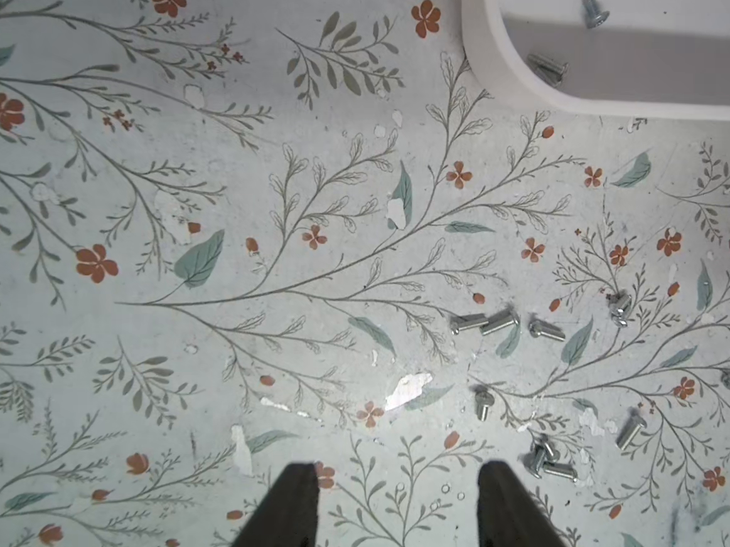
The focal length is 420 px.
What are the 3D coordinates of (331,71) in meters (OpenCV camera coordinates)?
(-0.017, -0.098, 0.216)

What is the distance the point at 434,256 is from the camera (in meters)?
0.237

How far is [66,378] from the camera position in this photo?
236 mm

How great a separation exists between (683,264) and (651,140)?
0.252ft

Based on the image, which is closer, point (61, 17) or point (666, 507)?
point (61, 17)

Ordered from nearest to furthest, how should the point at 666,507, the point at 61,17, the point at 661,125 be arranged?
the point at 61,17 < the point at 661,125 < the point at 666,507

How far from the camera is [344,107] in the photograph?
0.219 m

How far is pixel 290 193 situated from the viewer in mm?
226

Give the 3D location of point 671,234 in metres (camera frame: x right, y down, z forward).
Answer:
(0.190, -0.022, 0.244)

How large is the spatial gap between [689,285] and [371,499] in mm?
234

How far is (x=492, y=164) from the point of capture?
0.753 feet

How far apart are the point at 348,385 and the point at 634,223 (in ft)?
0.636

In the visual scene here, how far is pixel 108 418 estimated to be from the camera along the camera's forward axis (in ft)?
0.792

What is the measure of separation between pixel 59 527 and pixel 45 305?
0.376 ft

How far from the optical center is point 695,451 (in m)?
0.274

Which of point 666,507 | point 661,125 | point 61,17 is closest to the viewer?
point 61,17

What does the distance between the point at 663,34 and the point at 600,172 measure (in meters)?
0.078

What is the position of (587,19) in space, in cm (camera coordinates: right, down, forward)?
(12.1, -13.0, 21.2)

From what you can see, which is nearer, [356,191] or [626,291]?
[356,191]

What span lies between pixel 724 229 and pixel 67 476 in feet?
1.321

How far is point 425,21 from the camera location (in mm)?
213

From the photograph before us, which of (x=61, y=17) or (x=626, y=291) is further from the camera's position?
(x=626, y=291)

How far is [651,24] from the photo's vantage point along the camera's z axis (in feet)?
0.704
